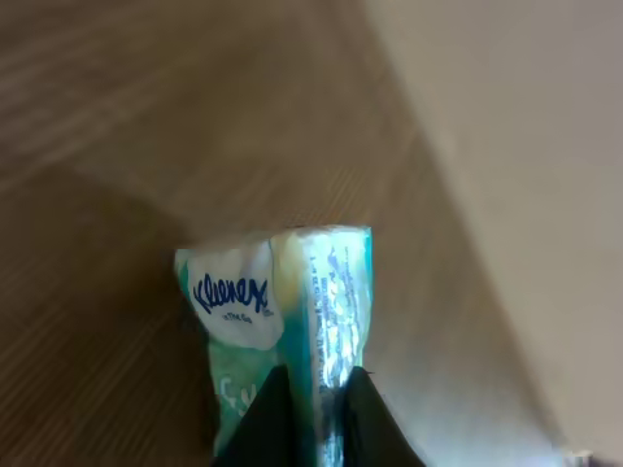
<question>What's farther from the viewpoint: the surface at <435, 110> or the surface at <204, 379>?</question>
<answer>surface at <435, 110></answer>
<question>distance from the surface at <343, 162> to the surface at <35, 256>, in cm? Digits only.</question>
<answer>13.7</answer>
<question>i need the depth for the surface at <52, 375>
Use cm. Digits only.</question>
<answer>10.0</answer>
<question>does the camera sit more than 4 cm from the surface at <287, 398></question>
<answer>yep</answer>
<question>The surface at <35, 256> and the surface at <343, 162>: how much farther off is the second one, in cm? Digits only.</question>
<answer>10.3</answer>
